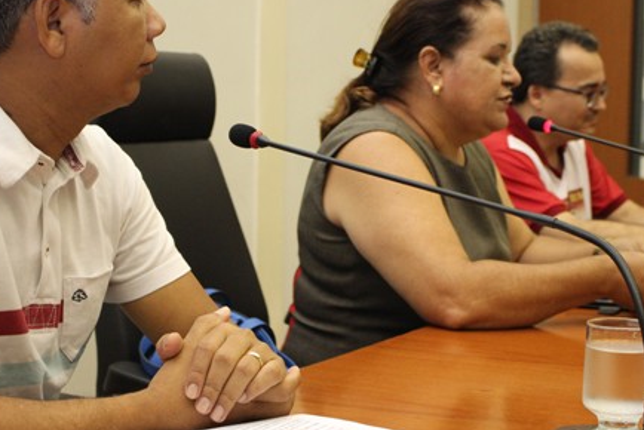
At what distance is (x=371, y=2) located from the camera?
4038 millimetres

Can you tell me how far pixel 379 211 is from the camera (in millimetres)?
2092

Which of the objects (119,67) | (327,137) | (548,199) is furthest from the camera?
(548,199)

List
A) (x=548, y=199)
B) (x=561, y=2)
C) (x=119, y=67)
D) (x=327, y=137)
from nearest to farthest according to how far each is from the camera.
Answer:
(x=119, y=67), (x=327, y=137), (x=548, y=199), (x=561, y=2)

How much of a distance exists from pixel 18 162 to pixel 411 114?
3.95 feet

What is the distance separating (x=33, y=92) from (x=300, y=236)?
983 mm

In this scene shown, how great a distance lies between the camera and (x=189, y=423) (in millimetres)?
1255

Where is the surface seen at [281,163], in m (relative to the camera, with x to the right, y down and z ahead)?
(-0.12, -0.15, 3.51)

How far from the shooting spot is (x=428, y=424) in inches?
55.0

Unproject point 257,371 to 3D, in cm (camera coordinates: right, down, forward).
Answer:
(-7, 17, 129)

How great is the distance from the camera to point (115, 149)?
1634 mm

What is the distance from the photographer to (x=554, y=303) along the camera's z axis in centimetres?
203

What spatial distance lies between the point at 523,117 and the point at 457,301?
1.58 m

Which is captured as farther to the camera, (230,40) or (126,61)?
(230,40)

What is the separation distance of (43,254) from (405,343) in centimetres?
68

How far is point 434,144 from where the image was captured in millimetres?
2407

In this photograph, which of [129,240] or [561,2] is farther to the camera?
[561,2]

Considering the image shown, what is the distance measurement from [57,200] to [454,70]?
3.79ft

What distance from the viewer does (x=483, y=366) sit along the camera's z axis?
173 centimetres

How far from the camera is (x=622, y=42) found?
527 cm

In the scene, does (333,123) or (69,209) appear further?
(333,123)

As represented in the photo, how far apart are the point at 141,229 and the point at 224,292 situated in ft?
2.21

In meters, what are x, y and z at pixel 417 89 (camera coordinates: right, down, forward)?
(0.19, -0.26, 2.43)
